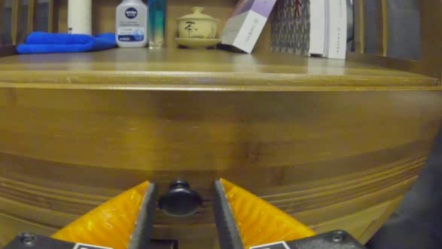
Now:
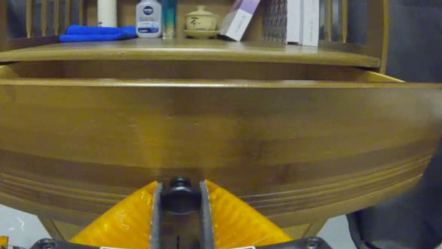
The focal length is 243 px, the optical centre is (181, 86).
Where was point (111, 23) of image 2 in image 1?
[84, 29]
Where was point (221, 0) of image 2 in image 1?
[221, 1]
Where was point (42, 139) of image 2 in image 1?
moved
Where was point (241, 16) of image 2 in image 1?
[253, 20]
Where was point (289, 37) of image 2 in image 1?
[312, 47]
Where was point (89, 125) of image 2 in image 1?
moved
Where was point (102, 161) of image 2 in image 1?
moved
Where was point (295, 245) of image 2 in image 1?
on the gripper
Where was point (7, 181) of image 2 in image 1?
moved
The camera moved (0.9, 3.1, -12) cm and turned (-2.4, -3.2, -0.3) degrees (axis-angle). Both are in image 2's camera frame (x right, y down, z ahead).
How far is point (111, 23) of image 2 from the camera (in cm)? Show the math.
Match in image 1: (84, 29)
Lens distortion: too large to triangulate
Depth by eye ~ 51.5 cm
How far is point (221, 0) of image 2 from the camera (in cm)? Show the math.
Match in image 1: (221, 1)
Lens distortion: too large to triangulate
Depth by eye ~ 56.8 cm
